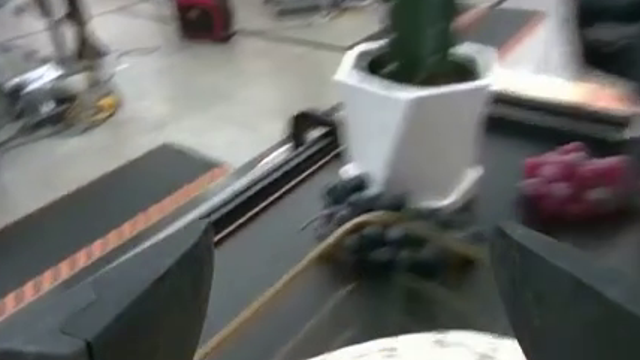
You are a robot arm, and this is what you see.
Okay, the surface at (38, 33) versus the surface at (268, 135): which one's closer to the camera?

surface at (268, 135)

Say the depth of the surface at (594, 272). (Unit: inches)

3.1

Which is nearer in depth, the surface at (150, 177) or the surface at (286, 160)?

surface at (286, 160)

Report the depth value at the surface at (610, 81). (Unit: inches)

10.2

How distant is the surface at (150, 177) from the surface at (286, 160)? (Unit: inches)

71.6

Distance from camera to the surface at (444, 35): does it exceed 9 inches?

yes

